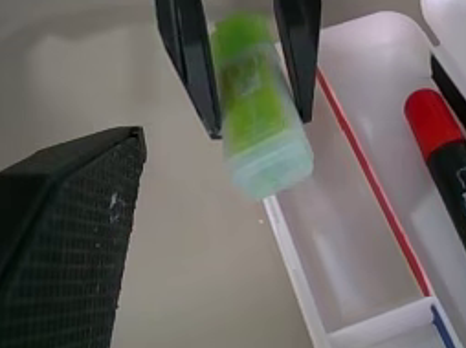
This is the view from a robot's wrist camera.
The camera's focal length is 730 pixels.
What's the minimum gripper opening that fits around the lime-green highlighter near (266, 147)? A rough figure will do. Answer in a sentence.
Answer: The physical width of the lime-green highlighter near (266, 147) comes out to 23 millimeters.
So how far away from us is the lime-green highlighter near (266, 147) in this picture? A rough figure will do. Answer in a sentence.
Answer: The distance from the camera to the lime-green highlighter near (266, 147) is 222 millimeters.
